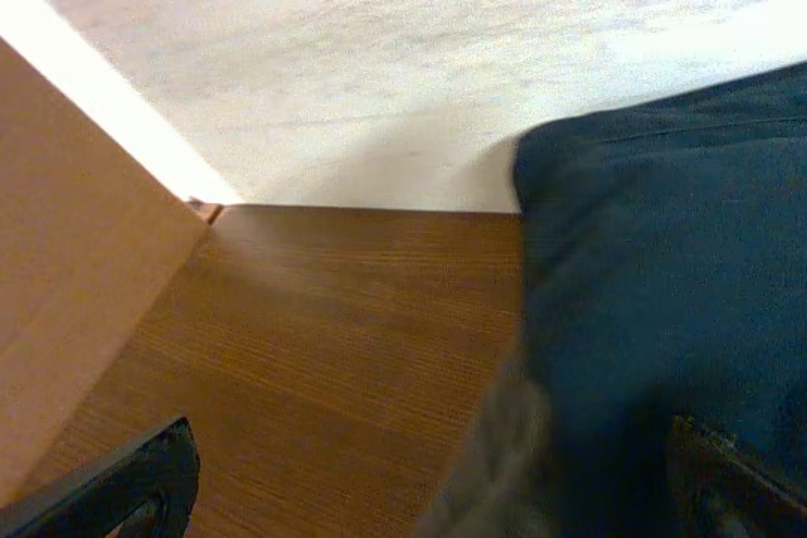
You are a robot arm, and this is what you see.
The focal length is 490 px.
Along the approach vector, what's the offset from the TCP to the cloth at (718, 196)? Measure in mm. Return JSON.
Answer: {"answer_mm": 73}
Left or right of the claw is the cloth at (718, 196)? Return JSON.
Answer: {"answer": "right"}
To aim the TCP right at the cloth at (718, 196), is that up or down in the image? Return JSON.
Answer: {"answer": "up"}
